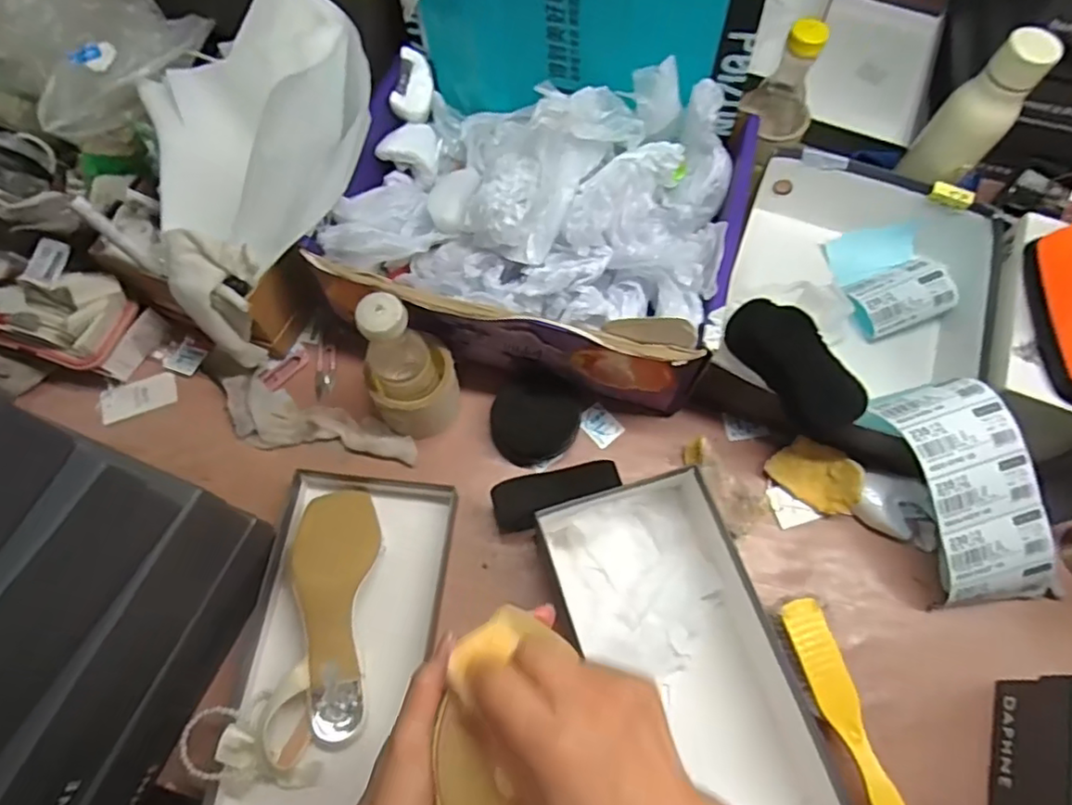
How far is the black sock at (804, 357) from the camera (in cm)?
58.1
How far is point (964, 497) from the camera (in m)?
0.54
